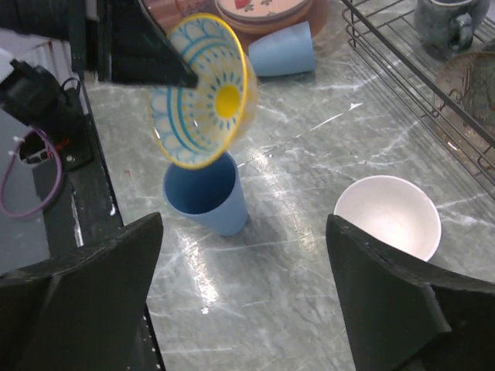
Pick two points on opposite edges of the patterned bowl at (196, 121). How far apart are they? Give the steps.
True span ≈ 12.0 cm
Edge pixels: (181, 166), (228, 26)
Span in pixels = √((228 − 181)² + (166 − 26)²) = 148 px
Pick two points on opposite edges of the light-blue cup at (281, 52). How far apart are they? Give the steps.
True span ≈ 6.9 cm
Edge pixels: (277, 31), (285, 74)
Span in pixels = √((285 − 277)² + (74 − 31)²) = 44 px
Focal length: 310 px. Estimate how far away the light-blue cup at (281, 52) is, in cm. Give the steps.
Distance = focal length × true span ÷ span in pixels = 310 × 6.9 ÷ 44 = 48.6 cm
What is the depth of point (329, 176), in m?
0.451
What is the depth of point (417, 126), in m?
0.461
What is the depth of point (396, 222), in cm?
37.5
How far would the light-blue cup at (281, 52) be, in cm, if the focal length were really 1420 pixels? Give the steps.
Distance = focal length × true span ÷ span in pixels = 1420 × 6.9 ÷ 44 = 222.7 cm
